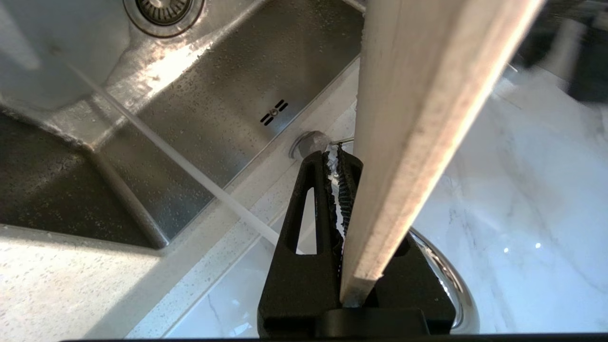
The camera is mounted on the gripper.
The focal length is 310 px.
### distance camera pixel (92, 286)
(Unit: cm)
roughly 31.3 cm

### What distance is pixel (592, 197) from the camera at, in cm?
roughly 47.3 cm

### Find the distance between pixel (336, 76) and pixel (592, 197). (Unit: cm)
roughly 44.7 cm

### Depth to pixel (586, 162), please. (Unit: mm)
roughly 491 mm

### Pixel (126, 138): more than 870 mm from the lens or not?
no

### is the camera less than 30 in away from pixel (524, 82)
yes

